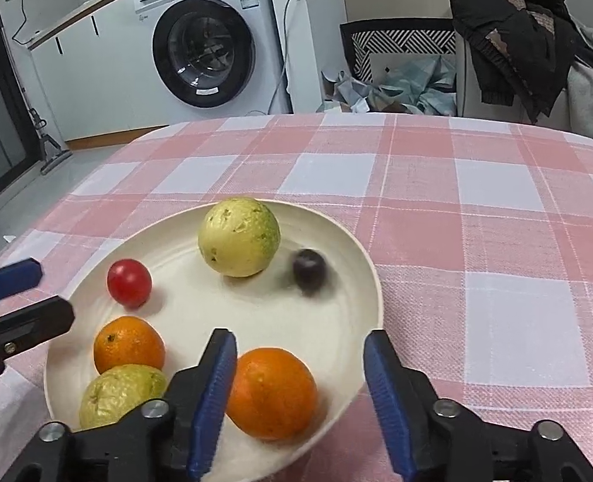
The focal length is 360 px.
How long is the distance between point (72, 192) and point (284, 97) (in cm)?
107.5

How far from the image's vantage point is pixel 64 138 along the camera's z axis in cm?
206.0

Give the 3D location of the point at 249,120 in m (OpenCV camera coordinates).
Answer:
(-0.063, -0.163, 0.466)

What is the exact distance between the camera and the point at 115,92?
5.405ft

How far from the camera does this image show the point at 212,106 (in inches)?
53.58

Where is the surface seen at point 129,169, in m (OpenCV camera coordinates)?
(-0.213, -0.093, 0.419)

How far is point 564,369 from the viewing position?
0.137 m

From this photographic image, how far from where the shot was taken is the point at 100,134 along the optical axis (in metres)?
1.909

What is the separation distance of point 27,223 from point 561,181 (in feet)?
6.546

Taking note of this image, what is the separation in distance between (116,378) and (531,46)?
3.222 ft

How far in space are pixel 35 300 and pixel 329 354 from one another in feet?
0.846

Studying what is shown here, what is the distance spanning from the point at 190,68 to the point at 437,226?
4.821ft

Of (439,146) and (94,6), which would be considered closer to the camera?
(439,146)

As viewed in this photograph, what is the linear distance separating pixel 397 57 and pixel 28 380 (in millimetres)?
1781

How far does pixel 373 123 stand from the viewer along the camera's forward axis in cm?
39.0

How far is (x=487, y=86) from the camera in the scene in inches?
30.16

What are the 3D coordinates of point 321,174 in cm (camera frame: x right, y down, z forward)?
(2.3, -6.0, 31.9)

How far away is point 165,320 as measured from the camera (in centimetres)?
20.9

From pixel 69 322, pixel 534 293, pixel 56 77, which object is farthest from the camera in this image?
pixel 56 77

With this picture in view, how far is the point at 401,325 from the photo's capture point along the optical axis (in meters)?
0.182

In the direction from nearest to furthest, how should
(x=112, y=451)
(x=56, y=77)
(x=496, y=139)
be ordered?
1. (x=112, y=451)
2. (x=496, y=139)
3. (x=56, y=77)

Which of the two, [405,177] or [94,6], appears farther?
[94,6]

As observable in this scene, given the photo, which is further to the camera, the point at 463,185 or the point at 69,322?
the point at 463,185
